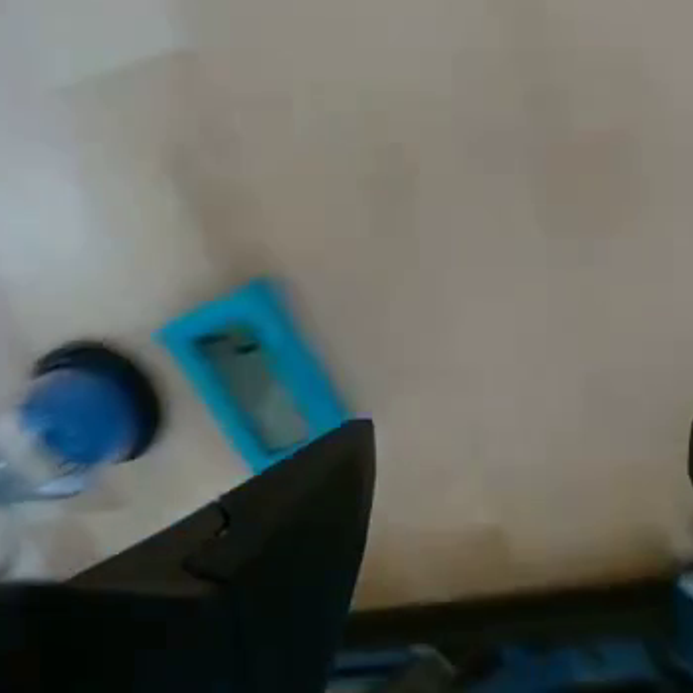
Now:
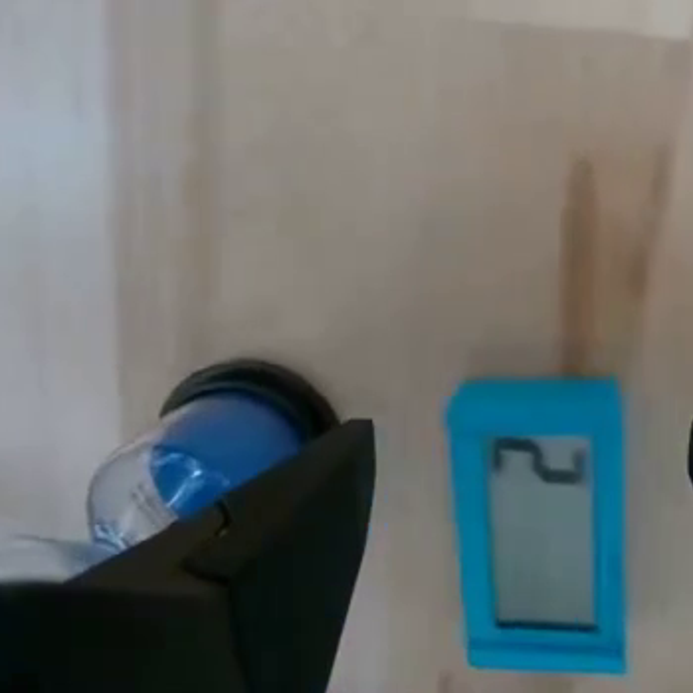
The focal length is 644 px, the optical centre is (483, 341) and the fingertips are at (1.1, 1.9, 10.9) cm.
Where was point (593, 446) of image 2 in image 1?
[259, 325]
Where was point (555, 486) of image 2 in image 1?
[247, 355]
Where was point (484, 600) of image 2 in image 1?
[248, 439]
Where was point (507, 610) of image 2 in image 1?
[268, 443]
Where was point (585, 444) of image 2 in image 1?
[250, 324]
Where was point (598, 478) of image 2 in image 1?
[269, 344]
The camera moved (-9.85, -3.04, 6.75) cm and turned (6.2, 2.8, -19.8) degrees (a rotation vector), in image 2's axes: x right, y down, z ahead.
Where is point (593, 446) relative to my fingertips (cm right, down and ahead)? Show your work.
In image 1: (259, 325)
Lens distortion: small
Without the rotation = (259, 325) rotated by (-6.2, -2.8, 19.8) degrees = (232, 312)
Disparity in x = 232 - 593 = -361 px
Pixels from centre = 232 - 483 = -251 px
Depth = (focal length * move right - pixels from centre * move ahead) / disparity = (644 * (-9.85) - (-251) * 6.75) / (-361) = (-6343.4 - (-1694.25)) / (-361) = -4649.15 / (-361) = 12.9 cm
Right of the camera = (x - centre x) * depth / focal length = (593 - 483) * 12.9 / 644 = 2.2 cm
Down from the camera = (y - centre y) * depth / focal length = (446 - 341) * 12.9 / 644 = 2.1 cm
From the fingertips = (right, down, depth) - fingertips = (2.2, 2.1, 12.9) - (1.1, 1.9, 10.9) = (1.1, 0.2, 2.0) cm
Would the fingertips close on that exact spot? no
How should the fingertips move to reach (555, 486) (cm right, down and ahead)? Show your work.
In image 1: (247, 355)
Lens distortion: small
Without the rotation = (247, 355) rotated by (-6.2, -2.8, 19.8) degrees = (208, 336)
Disparity in x = 208 - 555 = -347 px
Pixels from centre = 208 - 483 = -275 px
Depth = (focal length * move right - pixels from centre * move ahead) / disparity = (644 * (-9.85) - (-275) * 6.75) / (-347) = (-6343.4 - (-1856.25)) / (-347) = -4487.15 / (-347) = 12.9 cm
Right of the camera = (x - centre x) * depth / focal length = (555 - 483) * 12.9 / 644 = 1.4 cm
Down from the camera = (y - centre y) * depth / focal length = (486 - 341) * 12.9 / 644 = 2.9 cm
From the fingertips = (right, down, depth) - fingertips = (1.4, 2.9, 12.9) - (1.1, 1.9, 10.9) = (0.3, 1.0, 2.0) cm
Would the fingertips close on that exact spot? maybe
